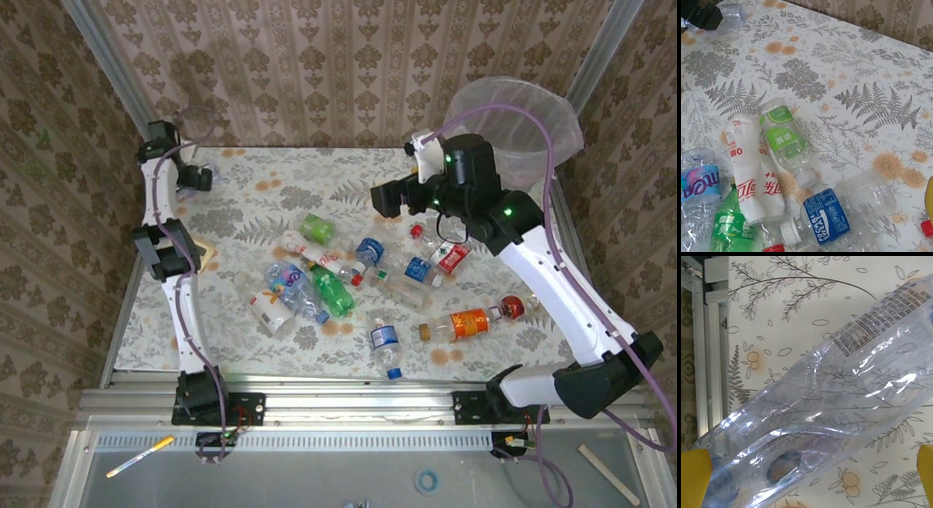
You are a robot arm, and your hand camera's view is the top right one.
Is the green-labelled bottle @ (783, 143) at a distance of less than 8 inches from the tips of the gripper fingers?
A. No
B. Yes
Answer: A
